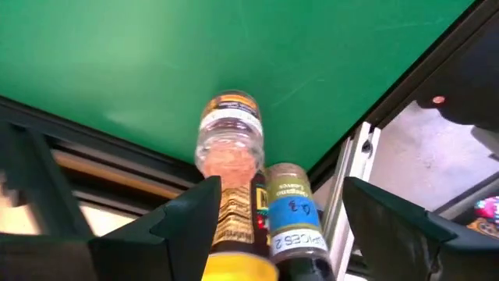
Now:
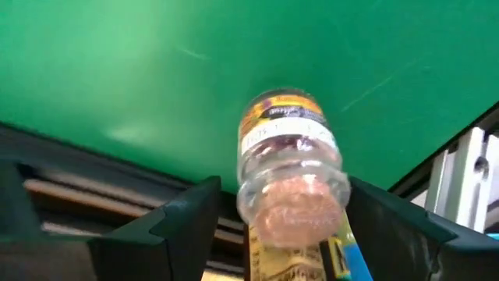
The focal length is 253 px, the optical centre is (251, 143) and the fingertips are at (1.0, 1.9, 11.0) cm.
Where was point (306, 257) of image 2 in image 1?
[238, 196]
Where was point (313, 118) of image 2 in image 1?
[245, 109]
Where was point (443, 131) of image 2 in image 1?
[343, 124]
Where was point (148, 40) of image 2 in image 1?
[141, 56]
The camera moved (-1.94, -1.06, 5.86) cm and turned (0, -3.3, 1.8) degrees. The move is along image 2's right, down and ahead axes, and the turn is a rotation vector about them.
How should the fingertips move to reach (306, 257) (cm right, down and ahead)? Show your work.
In image 1: (238, 196)
Lens distortion: small
With the camera's turn undone = (238, 196) rotated by (0, 3.3, -1.8) degrees = (254, 196)
Disparity in y = 196 - 257 = -61 px
Pixels from centre = 196 - 143 = 53 px
Depth = (focal length × move down - pixels from centre × move ahead) / disparity = (253 × (-1.06) - 53 × 5.86) / (-61) = (-268.18 - 310.58) / (-61) = -578.76 / (-61) = 9.5 cm
Right of the camera = (x - centre x) × depth / focal length = (306 - 251) × 9.5 / 253 = 2.1 cm
Down from the camera = (y - centre y) × depth / focal length = (257 - 143) × 9.5 / 253 = 4.3 cm
Offset = (right, down, depth) - fingertips = (2.1, 4.3, 9.5) - (1.0, 1.9, 11.0) = (1.1, 2.4, -1.5) cm
Between the fingers? maybe
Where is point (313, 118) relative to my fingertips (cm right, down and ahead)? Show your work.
In image 1: (245, 109)
Lens distortion: small
With the camera's turn undone = (245, 109) rotated by (0, 3.3, -1.8) degrees = (259, 109)
Disparity in x = 259 - 313 = -54 px
Pixels from centre = 259 - 251 = 8 px
Depth = (focal length × move right - pixels from centre × move ahead) / disparity = (253 × (-1.94) - 8 × 5.86) / (-54) = (-490.82 - 46.88) / (-54) = -537.7 / (-54) = 10.0 cm
Right of the camera = (x - centre x) × depth / focal length = (313 - 251) × 10.0 / 253 = 2.5 cm
Down from the camera = (y - centre y) × depth / focal length = (118 - 143) × 10.0 / 253 = -1.0 cm
Offset = (right, down, depth) - fingertips = (2.5, -1.0, 10.0) - (1.0, 1.9, 11.0) = (1.5, -2.9, -1.0) cm
Between the fingers? no
